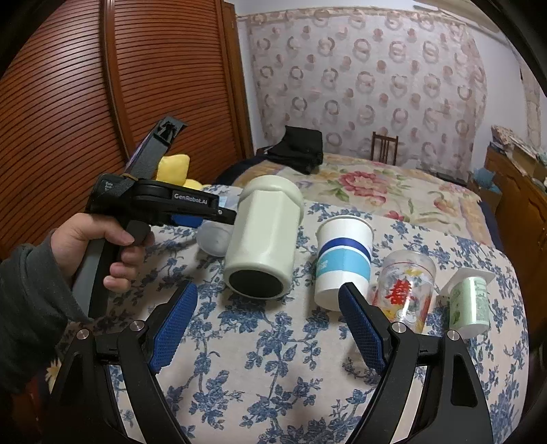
- Compute the depth of pixel column 267, row 215 in camera coordinates.
- 9 inches
- Compute the depth of pixel column 210, row 370 in camera coordinates.
- 6 inches
- Compute the depth of pixel column 152, row 125 in camera coordinates.
- 28 inches
- Compute the depth of pixel column 399, row 146 in camera coordinates.
- 60 inches
- Compute the depth of pixel column 195, row 254 in camera coordinates.
- 12 inches
- Compute the depth of pixel column 218, row 396 in camera coordinates.
- 5 inches
- Does pixel column 141, row 342 sit beyond the 1.2 inches mark from the camera? Reply YES or NO.
- YES
- what is distance between pixel column 141, row 342 and pixel column 152, row 125
- 36 inches
